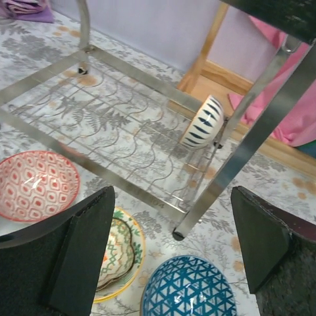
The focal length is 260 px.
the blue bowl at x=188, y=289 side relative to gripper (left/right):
right
